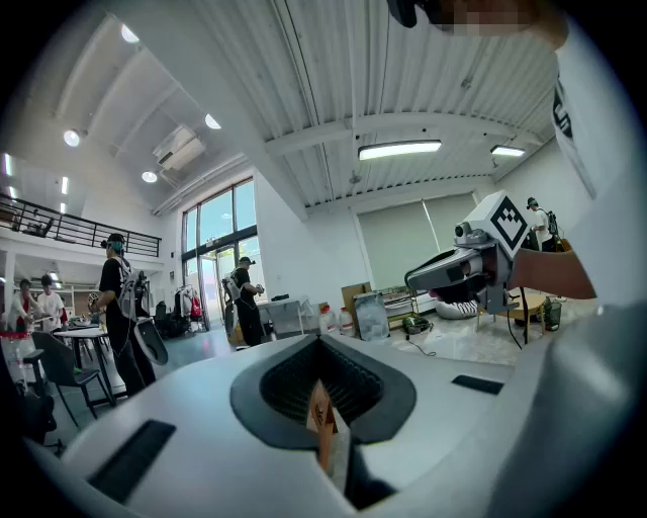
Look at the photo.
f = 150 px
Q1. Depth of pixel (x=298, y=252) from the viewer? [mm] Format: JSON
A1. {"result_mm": 3248}

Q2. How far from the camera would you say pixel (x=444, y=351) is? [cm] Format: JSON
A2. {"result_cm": 138.1}

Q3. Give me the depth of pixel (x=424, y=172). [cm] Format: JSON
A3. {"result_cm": 261.0}

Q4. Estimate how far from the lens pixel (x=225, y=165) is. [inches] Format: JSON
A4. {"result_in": 140.0}

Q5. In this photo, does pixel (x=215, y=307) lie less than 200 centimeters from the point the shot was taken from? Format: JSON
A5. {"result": false}

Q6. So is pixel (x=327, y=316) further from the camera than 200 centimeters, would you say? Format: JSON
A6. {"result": true}

